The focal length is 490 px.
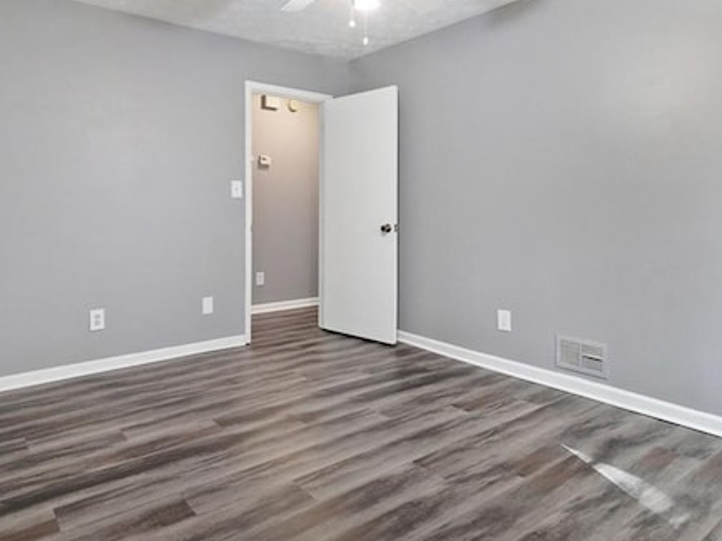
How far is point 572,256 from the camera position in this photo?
117 inches

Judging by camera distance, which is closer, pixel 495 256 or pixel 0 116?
pixel 0 116

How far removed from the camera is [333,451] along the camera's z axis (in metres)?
2.17

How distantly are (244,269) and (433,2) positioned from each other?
2.31 metres

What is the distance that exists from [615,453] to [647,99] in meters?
1.76

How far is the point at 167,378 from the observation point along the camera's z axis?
3019 millimetres

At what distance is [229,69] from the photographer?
11.6ft

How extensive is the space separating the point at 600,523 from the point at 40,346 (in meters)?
2.98

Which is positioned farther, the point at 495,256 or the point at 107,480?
the point at 495,256

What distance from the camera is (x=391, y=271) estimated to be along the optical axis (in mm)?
3857

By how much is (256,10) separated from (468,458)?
2872 millimetres

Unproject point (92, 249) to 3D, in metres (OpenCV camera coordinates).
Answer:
(-1.74, -0.14, 3.01)

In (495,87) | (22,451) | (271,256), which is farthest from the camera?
(271,256)

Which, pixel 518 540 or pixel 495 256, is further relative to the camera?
pixel 495 256

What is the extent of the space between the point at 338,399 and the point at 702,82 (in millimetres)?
2423

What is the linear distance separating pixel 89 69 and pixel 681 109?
3.37 metres

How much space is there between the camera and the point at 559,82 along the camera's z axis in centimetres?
295

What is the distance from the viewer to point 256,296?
516 centimetres

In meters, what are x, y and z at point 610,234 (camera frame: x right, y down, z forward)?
(1.36, -0.21, 2.81)

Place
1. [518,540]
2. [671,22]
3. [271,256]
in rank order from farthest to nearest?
1. [271,256]
2. [671,22]
3. [518,540]

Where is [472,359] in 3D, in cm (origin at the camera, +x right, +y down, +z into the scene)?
(76, 61, 352)

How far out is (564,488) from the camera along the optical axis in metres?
1.97

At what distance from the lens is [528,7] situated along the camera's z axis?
119 inches
